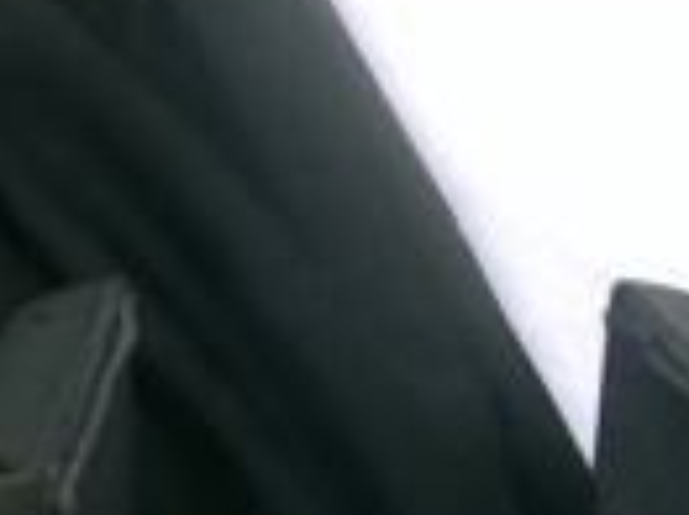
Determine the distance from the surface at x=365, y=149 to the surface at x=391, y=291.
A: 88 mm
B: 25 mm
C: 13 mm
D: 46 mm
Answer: B
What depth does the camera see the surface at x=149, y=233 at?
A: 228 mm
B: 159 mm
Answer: B
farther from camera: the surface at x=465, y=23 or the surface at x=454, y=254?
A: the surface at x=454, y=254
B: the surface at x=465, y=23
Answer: B
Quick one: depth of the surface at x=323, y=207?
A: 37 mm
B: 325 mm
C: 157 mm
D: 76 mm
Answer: C
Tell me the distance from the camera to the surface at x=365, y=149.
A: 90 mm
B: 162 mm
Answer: B
